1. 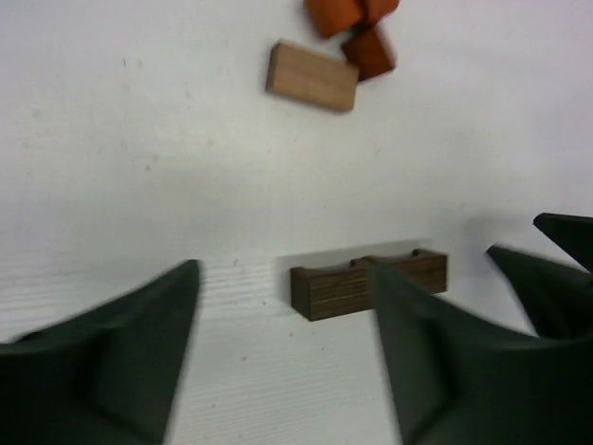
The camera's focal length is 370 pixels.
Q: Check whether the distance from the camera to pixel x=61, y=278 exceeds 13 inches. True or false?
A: False.
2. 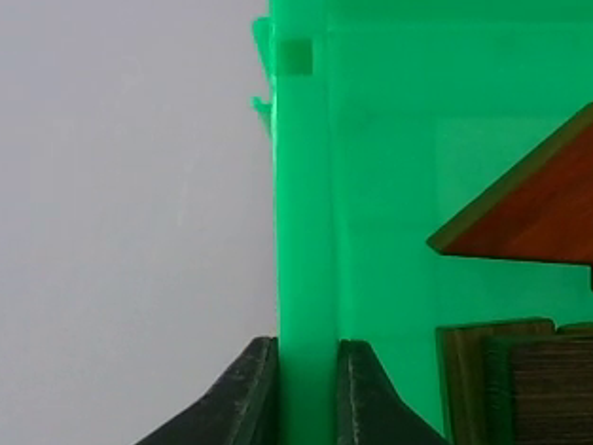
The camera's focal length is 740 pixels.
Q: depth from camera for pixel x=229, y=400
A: 4.2 inches.
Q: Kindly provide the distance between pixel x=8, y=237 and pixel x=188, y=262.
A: 5.5 inches.
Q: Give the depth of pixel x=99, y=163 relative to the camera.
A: 23.9 inches.
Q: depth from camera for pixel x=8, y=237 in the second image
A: 23.0 inches.
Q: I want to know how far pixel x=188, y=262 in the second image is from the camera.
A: 24.6 inches.
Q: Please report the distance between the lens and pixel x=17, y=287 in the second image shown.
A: 23.0 inches.
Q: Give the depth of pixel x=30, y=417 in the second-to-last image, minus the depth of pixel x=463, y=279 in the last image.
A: -5.7 inches.
